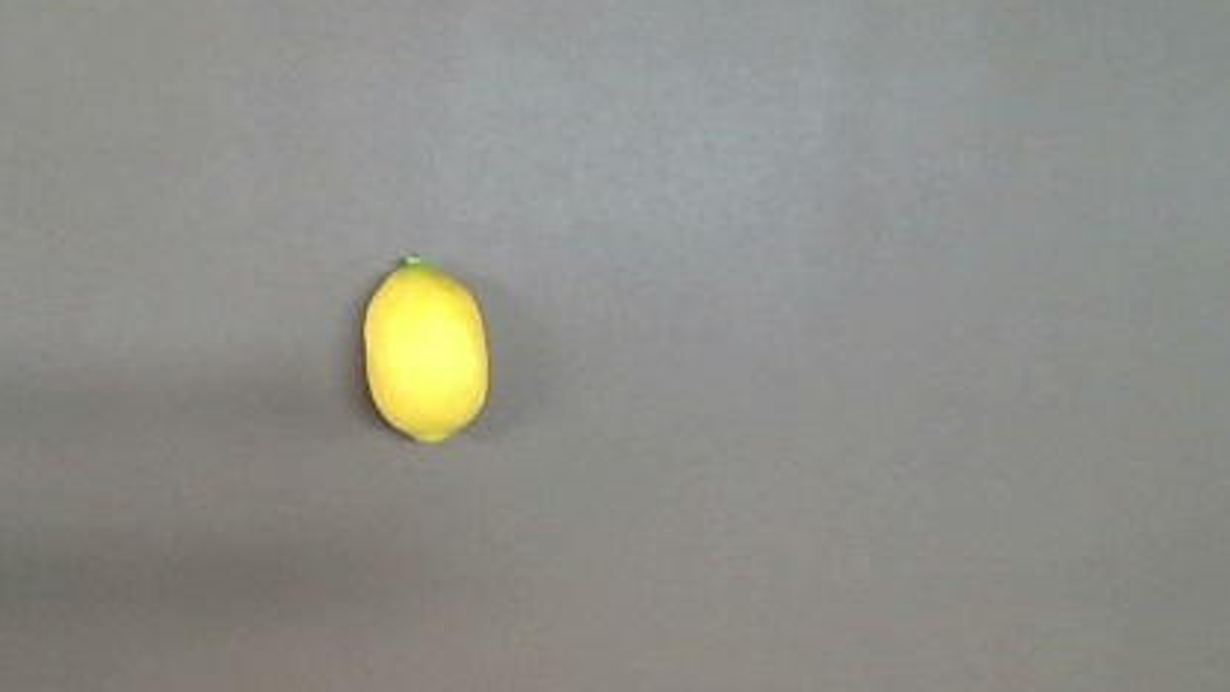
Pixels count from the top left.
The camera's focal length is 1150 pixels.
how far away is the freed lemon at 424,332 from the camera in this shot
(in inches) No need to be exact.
21 in

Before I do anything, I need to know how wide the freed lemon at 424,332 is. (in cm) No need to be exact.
6 cm

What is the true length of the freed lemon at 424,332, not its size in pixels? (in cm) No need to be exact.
9 cm

